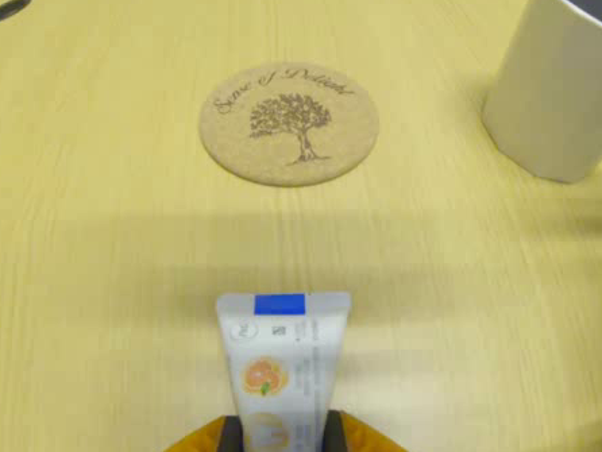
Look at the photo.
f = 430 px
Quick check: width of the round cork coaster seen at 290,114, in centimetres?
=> Maybe 12 centimetres.
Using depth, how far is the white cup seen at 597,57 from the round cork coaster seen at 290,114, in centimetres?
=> I'd say 20 centimetres.
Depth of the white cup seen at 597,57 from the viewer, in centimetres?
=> 16 centimetres.
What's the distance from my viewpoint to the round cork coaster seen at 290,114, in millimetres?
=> Somewhere near 277 millimetres.
